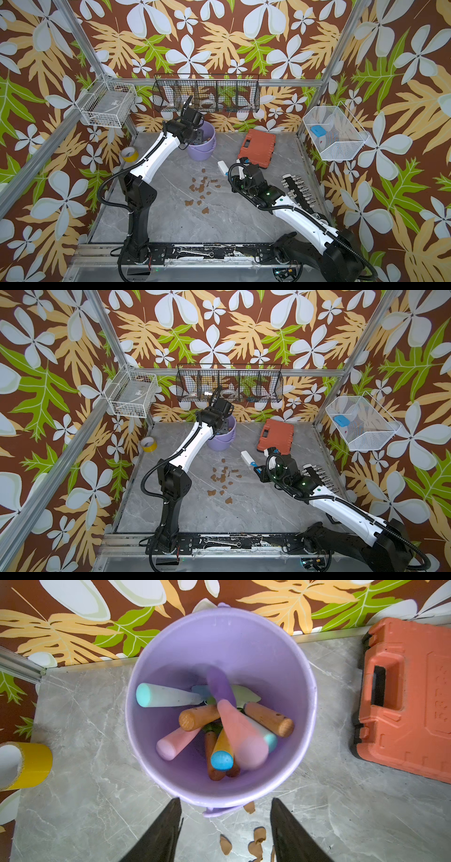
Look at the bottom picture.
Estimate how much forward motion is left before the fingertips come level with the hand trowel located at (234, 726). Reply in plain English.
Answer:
9 cm forward.
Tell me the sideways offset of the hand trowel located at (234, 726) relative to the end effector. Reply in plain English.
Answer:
About 1 cm right.
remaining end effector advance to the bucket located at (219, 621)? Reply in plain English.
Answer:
Approximately 17 cm.
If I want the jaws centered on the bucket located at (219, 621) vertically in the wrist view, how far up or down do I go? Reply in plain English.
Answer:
Jog 10 cm up.
